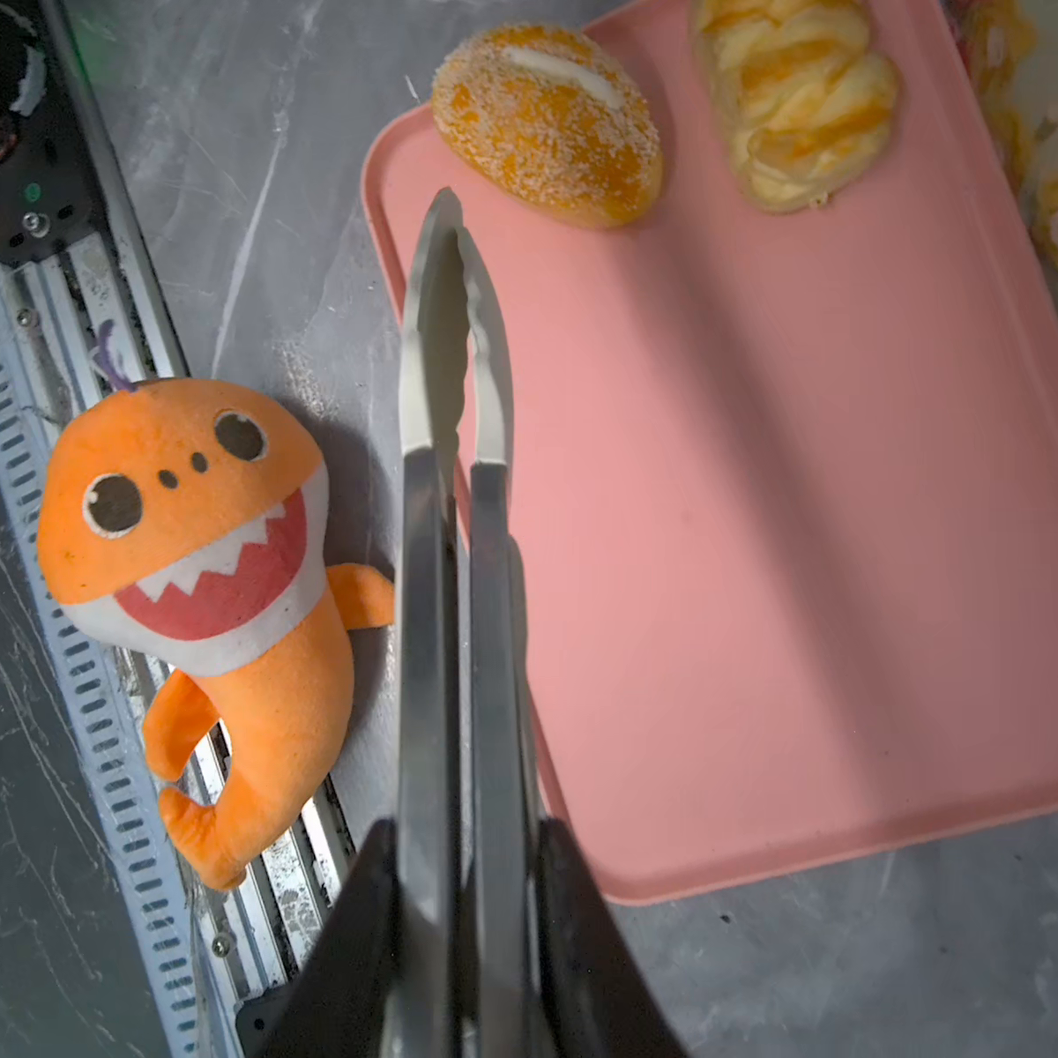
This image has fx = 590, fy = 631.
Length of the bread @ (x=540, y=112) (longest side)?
0.107 m, roughly.
